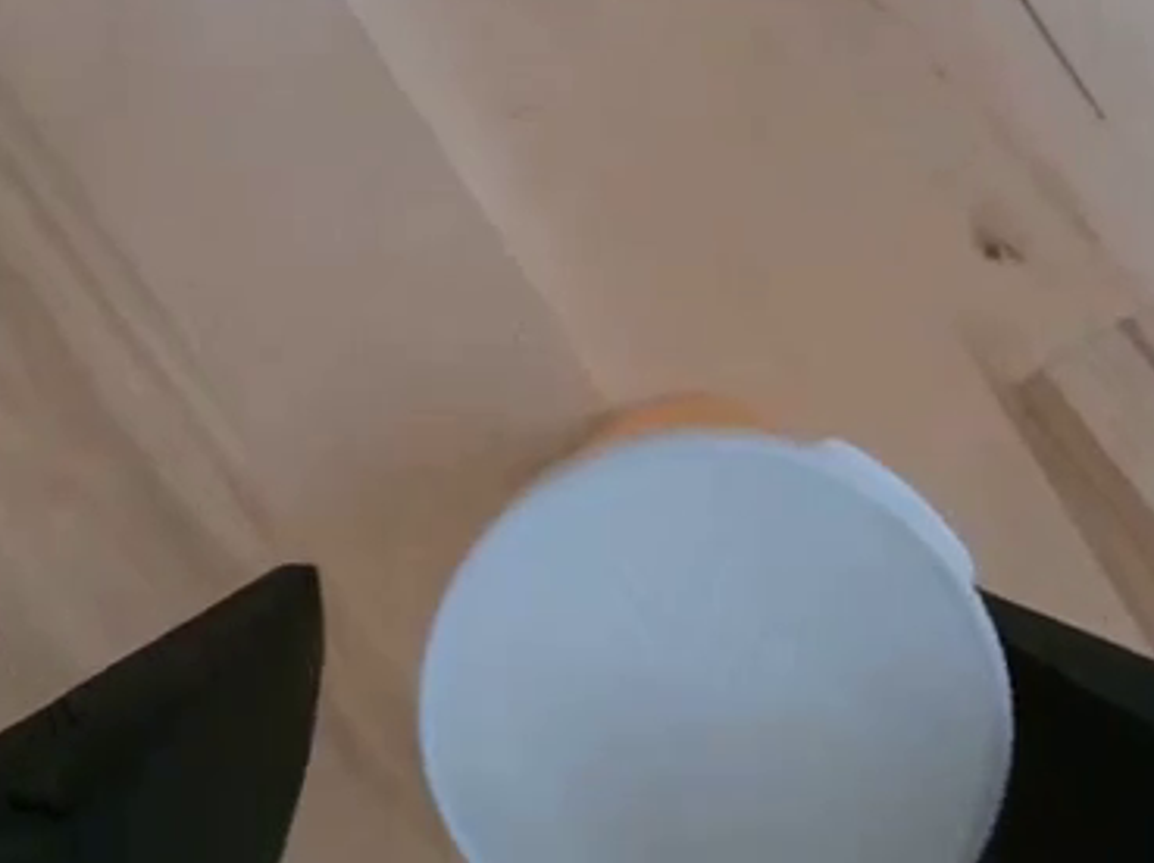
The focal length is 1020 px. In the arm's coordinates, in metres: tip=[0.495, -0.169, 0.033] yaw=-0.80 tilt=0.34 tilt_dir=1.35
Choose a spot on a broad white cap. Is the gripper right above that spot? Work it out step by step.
Broad white cap: pixel (711, 695)
Spot straight below the gripper: (619, 603)
Gap right in the image ≈ 0.010 m
Gap up in the image ≈ 0.002 m
Image right, in the arm's axes = (cos(yaw), sin(yaw)) = (cos(-0.80), sin(-0.80)) = (0.697, -0.717)
Image up, in the arm's axes = (-sin(yaw), cos(yaw)) = (0.717, 0.697)
Move = gap right × image right + gap up × image up = 0.010 × (0.697, -0.717) + 0.002 × (0.717, 0.697) = (0.008, -0.006) m
Target = tip + move = (0.495, -0.169) + (0.008, -0.006) = (0.503, -0.175) m
Distance to move = √(0.008² + (-0.006)²) = 0.010 m
Lined up (within 0.02 m)? 0.010 < 0.02, so yes
